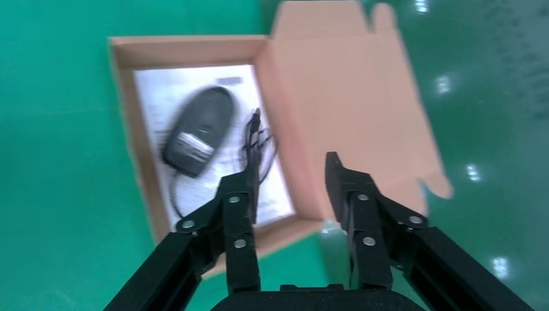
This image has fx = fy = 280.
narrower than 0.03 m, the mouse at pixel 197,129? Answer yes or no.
No
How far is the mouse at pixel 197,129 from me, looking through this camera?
Close to 32.5 cm.
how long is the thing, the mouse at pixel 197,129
11.5 cm end to end.
